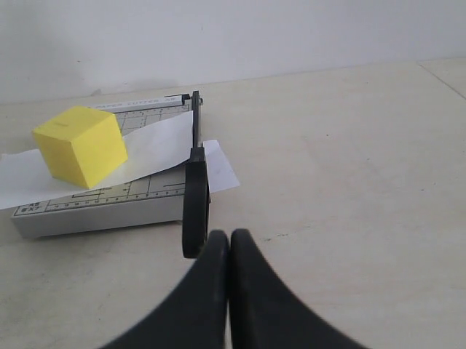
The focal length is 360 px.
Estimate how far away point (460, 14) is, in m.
0.62
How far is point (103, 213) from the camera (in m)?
0.36
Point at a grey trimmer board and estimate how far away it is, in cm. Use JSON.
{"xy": [95, 211], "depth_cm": 36.2}
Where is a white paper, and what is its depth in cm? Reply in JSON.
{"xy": [156, 145], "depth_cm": 43.7}
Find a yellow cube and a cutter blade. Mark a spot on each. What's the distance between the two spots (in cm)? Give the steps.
Yellow cube: pixel (81, 145), depth ≈ 36.1 cm
Cutter blade: pixel (195, 197), depth ≈ 30.3 cm
Difference in the image plane ≈ 12.7 cm
Depth difference = 36.1 - 30.3 = 5.8 cm
Distance = √(difference in the image plane² + depth difference²) = √(12.7² + 5.8²) = 14.0 cm
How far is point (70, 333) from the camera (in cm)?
29.4
